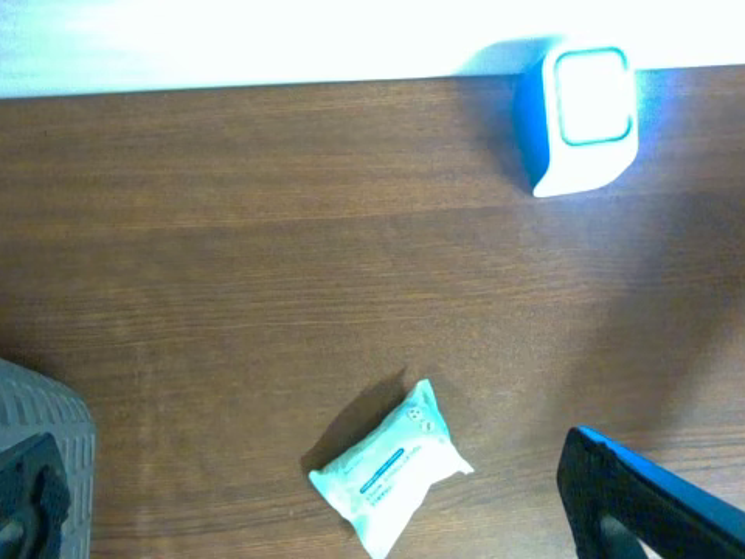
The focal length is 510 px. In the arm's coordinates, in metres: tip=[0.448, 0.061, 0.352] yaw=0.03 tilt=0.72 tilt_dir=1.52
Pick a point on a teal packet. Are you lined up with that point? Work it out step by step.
Teal packet: at (391, 465)
Spot straight below the gripper: (284, 425)
Offset right in the picture ~ 0.089 m
Offset up in the picture ~ -0.032 m
Picture right, in the arm's axes = (cos(yaw), sin(yaw)) = (cos(0.03), sin(0.03)) = (1.000, 0.030)
Picture up, in the arm's axes = (-sin(yaw), cos(yaw)) = (-0.030, 1.000)
Move = offset right * picture right + offset up * picture up = 0.089 * (1.000, 0.030) + (-0.032) * (-0.030, 1.000) = (0.090, -0.029) m
Goal = tip + move = (0.448, 0.061) + (0.090, -0.029) = (0.538, 0.032) m
Length of the move = sqrt(0.090**2 + (-0.029)**2) = 0.095 m
Lined up (within 0.02 m)? 0.095 >= 0.02, so no
